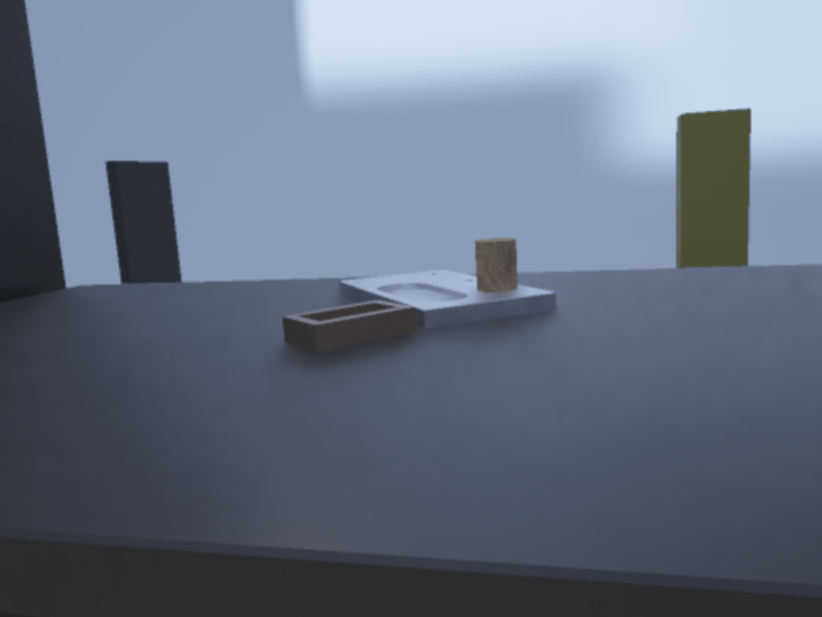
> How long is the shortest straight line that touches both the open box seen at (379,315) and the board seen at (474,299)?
1.1 cm
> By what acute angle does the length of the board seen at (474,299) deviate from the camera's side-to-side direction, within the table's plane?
67 degrees
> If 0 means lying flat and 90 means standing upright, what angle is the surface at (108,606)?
90 degrees
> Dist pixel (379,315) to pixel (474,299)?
8.7 cm
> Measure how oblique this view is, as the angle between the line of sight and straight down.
80 degrees
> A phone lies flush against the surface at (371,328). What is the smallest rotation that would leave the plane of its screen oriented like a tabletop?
90 degrees
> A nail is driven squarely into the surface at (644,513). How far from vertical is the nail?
0 degrees
